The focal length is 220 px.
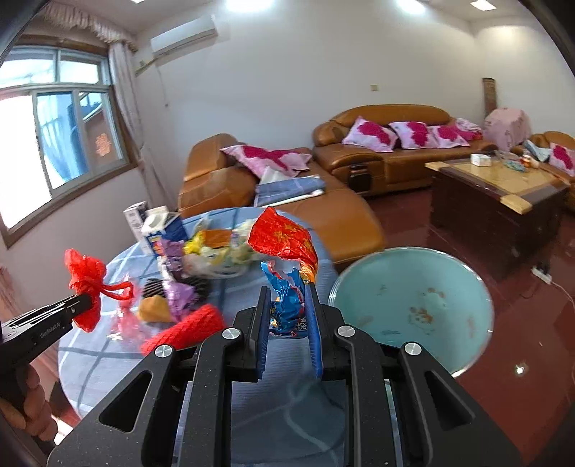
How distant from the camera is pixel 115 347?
0.761 feet

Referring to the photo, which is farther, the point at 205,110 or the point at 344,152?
the point at 205,110

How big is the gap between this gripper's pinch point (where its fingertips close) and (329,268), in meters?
0.178

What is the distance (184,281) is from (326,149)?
204.5cm

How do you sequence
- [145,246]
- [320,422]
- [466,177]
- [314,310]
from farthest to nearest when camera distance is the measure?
[466,177]
[145,246]
[320,422]
[314,310]

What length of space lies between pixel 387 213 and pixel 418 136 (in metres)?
1.039

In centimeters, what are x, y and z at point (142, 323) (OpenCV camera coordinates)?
(-19.9, 12.3, 24.9)

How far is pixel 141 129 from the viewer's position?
6.572ft

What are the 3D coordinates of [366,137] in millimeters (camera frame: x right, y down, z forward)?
(788, -952, 1889)

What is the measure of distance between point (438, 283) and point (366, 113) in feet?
7.907

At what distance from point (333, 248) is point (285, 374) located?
687mm

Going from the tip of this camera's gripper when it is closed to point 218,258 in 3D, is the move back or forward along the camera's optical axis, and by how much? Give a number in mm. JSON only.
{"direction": "forward", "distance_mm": 190}

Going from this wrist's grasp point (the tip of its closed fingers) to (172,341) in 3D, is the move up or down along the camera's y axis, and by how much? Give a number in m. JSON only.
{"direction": "down", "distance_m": 0.083}

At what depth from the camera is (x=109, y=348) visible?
0.754 feet

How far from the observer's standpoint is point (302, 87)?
2.181 m

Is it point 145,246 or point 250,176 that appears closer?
point 145,246

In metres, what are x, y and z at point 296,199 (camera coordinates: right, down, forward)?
(0.061, -0.187, 1.133)

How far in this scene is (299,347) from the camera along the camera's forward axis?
0.202m

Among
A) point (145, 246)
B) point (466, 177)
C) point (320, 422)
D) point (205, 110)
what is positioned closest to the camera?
point (320, 422)

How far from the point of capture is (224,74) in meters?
2.017

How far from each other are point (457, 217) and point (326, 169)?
1.118 m

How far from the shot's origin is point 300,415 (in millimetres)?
148

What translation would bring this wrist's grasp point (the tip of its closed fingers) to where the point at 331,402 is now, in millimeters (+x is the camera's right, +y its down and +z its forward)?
(40, 112, 25)

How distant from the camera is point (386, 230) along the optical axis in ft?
4.695

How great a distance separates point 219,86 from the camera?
208.6cm

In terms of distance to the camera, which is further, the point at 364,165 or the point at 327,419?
the point at 364,165

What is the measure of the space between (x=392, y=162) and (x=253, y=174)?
46.36 inches
